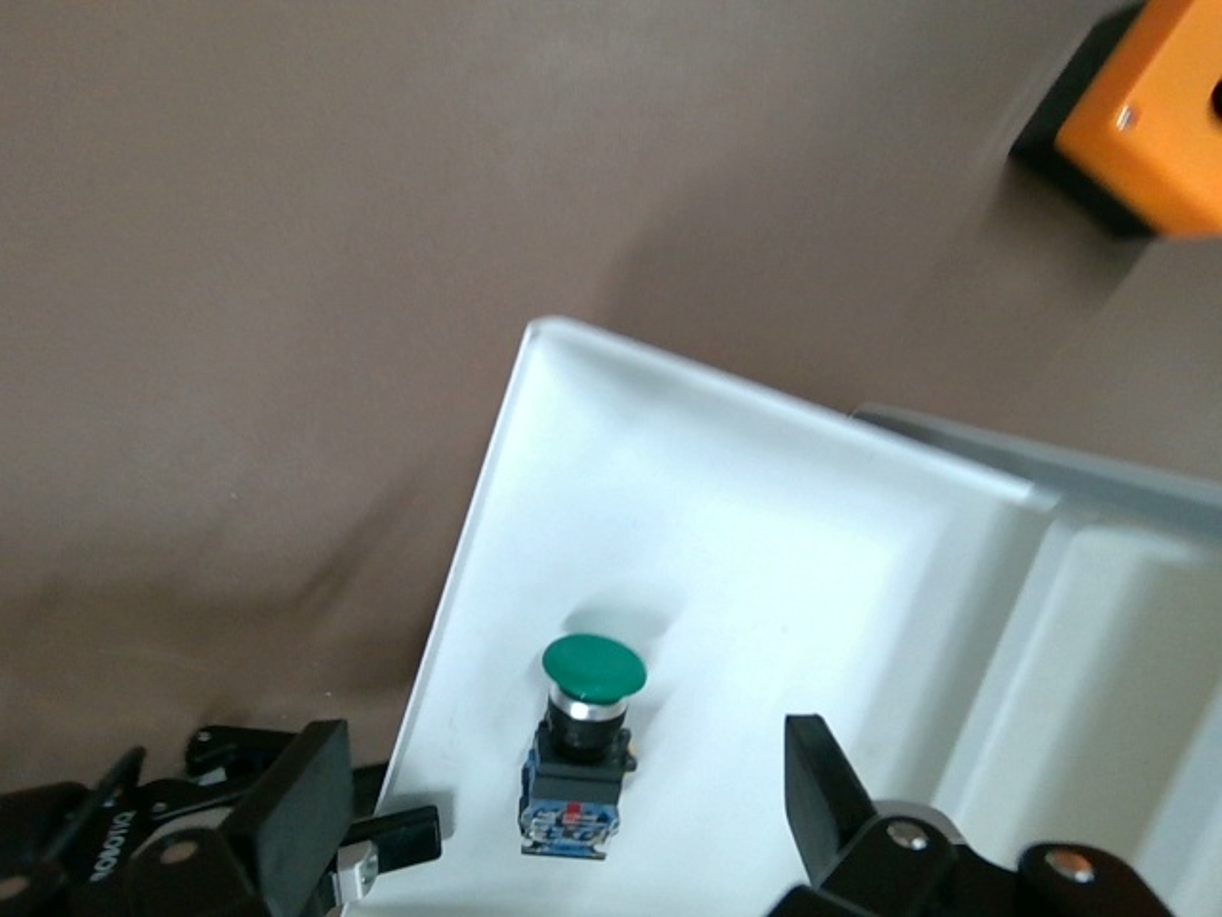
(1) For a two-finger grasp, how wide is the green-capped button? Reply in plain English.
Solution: The width across the green-capped button works out to 38 mm.
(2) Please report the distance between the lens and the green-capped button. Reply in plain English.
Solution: The photo places the green-capped button at a depth of 268 mm.
